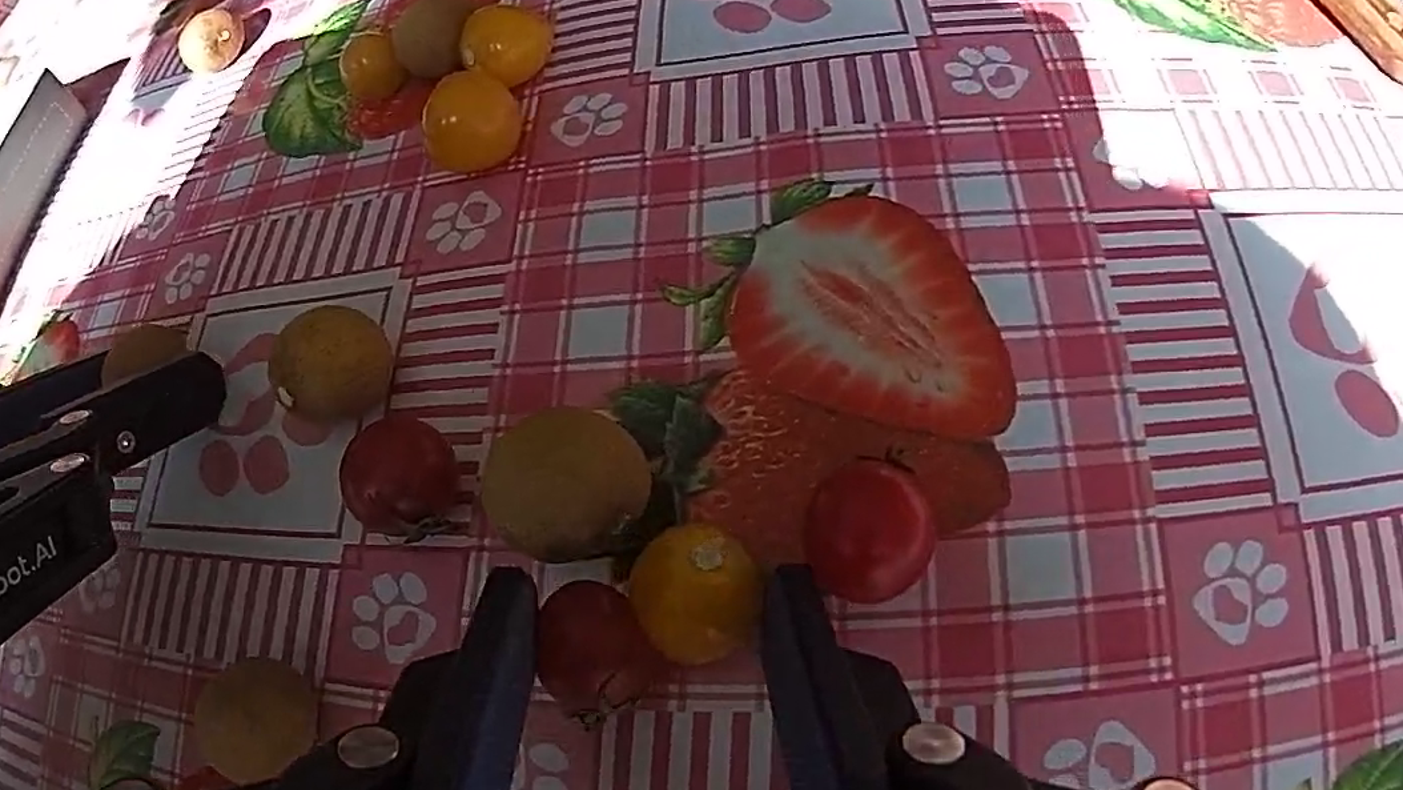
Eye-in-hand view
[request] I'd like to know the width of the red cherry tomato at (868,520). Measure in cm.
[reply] 2.0 cm, roughly.
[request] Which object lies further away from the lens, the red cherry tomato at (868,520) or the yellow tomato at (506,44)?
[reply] The yellow tomato.
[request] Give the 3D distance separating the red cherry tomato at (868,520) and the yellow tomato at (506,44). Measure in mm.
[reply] I get 147 mm.
